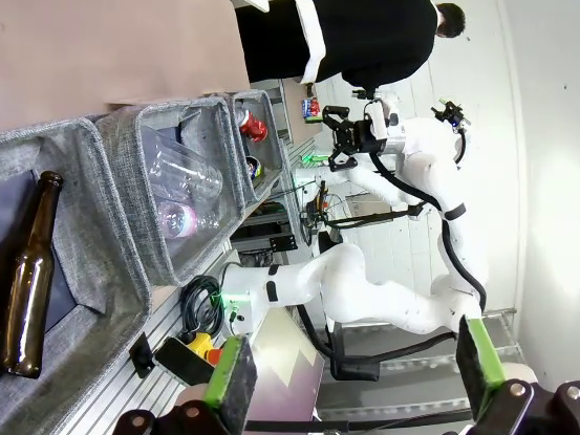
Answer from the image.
| distance camera to the surface at 292,319 | 52 inches |
| farther object (the surface at 41,20 | the surface at 345,20) | The surface at 345,20 |
| distance camera to the surface at 514,302 | 136 inches |
| the surface at 430,408 depth from viewpoint | 111 inches |
| depth reading for the surface at 123,199 | 16 inches |
| the surface at 16,155 range from camera | 12 inches |
| 3D dist the surface at 345,20 to the surface at 514,302 | 139 inches |
| Euclidean the surface at 41,20–the surface at 292,319 | 47 inches |
